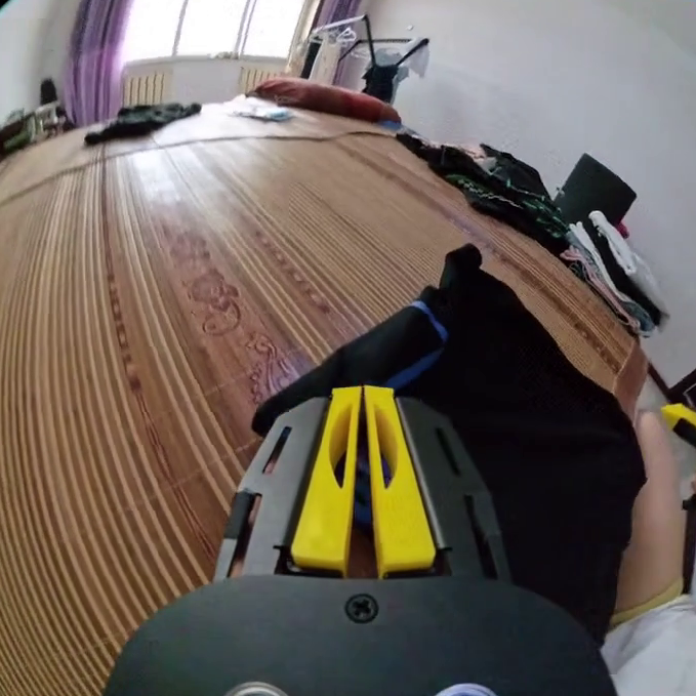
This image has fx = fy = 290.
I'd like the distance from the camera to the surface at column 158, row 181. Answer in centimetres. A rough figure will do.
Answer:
Around 50 centimetres.
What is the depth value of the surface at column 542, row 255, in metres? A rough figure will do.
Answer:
0.70 metres or so.
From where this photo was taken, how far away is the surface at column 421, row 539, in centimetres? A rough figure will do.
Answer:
I'd say 6 centimetres.
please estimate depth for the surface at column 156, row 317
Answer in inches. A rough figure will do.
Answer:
I'd estimate 11 inches.
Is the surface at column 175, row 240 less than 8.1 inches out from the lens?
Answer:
No
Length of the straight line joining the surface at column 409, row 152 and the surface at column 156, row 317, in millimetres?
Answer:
They're about 1127 millimetres apart.
